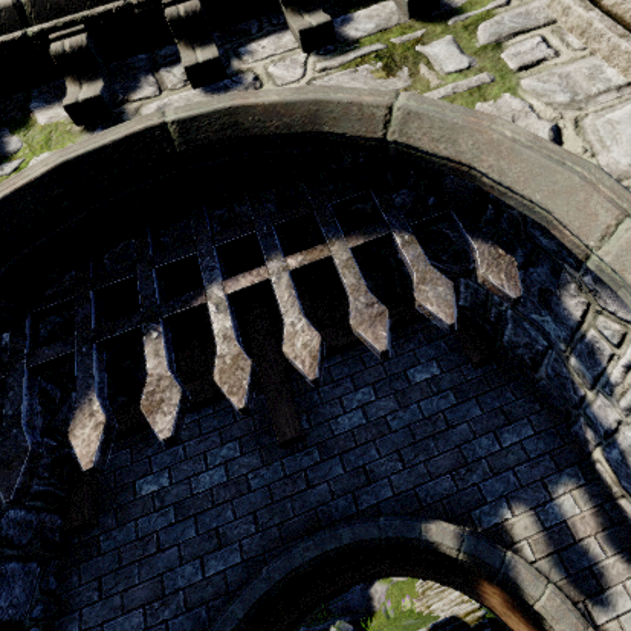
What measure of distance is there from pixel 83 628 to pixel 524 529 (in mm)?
3937

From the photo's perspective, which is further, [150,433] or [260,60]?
[150,433]

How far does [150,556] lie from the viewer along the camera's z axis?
4.91m

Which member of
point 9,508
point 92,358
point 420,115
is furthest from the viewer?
point 9,508

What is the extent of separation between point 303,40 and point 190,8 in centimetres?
104

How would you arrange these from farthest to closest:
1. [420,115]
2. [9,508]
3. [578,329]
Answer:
[9,508]
[578,329]
[420,115]

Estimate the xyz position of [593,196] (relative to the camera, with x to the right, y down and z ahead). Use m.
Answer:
(1.55, -0.66, 2.52)

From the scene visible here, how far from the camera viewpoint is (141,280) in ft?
13.2

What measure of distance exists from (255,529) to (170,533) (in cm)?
83

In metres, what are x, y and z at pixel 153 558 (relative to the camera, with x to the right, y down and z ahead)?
(-1.45, 2.20, 4.90)

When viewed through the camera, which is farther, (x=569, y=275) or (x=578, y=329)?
(x=578, y=329)

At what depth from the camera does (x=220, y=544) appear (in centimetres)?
482

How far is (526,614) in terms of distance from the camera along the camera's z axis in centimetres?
403

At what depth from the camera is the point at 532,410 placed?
15.4 feet

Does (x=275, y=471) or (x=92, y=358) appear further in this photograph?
(x=275, y=471)

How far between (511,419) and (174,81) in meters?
4.42

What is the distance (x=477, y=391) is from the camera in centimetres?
492

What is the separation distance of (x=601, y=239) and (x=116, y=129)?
3.38 meters

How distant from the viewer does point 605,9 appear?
3545 mm

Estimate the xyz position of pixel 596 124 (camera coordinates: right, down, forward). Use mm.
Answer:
(1928, -1310, 3056)

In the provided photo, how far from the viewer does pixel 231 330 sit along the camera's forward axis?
3.61 m

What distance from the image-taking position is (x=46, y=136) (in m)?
4.22

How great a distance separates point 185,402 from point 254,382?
477 millimetres
